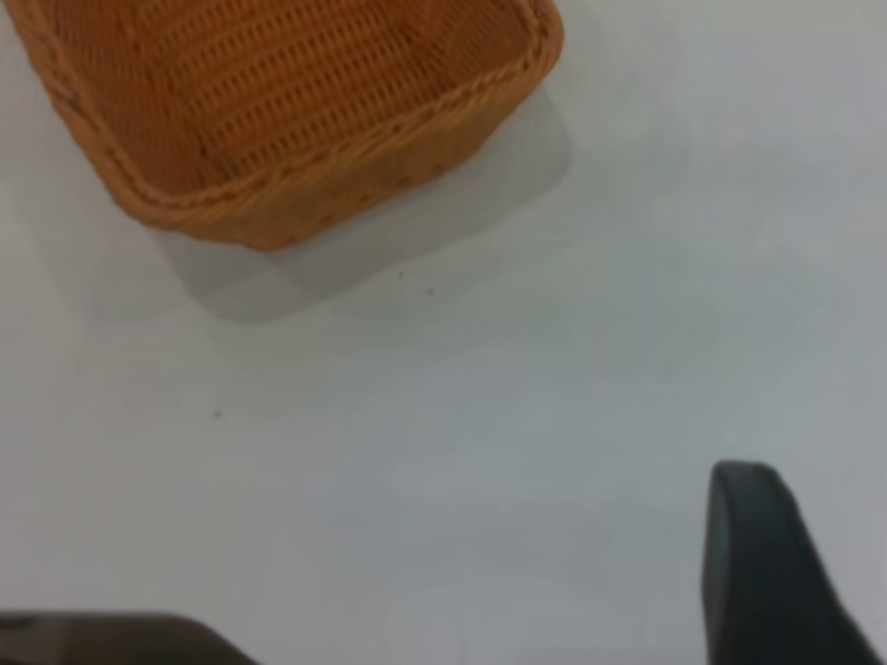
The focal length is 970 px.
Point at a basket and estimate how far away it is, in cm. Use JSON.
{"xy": [273, 43], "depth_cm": 50.5}
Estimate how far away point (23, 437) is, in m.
0.424
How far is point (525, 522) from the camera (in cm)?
40.5
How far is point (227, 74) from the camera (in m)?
0.498
